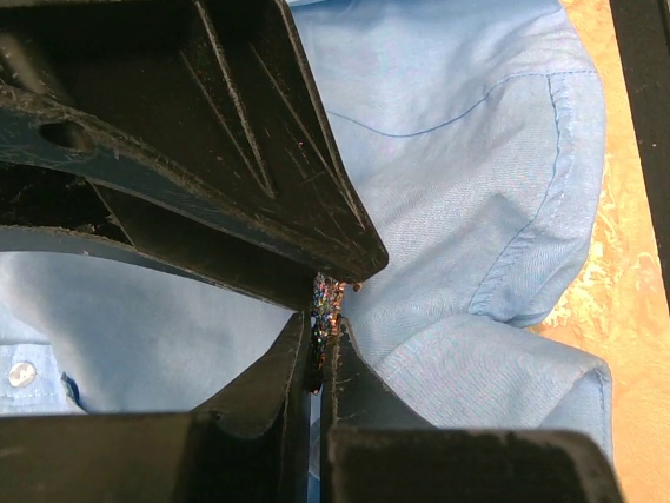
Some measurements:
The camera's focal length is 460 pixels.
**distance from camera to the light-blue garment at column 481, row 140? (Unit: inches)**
It's 8.4 in away.

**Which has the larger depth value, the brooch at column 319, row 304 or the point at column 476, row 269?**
The point at column 476, row 269 is deeper.

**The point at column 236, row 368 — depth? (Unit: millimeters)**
It's roughly 210 mm from the lens.

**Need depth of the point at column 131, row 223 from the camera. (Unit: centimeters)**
The camera is 13.1 cm from the point at column 131, row 223.

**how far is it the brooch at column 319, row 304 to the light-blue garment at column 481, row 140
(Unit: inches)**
Looks like 4.8 in.

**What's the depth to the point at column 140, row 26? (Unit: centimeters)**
Roughly 10.3 cm.

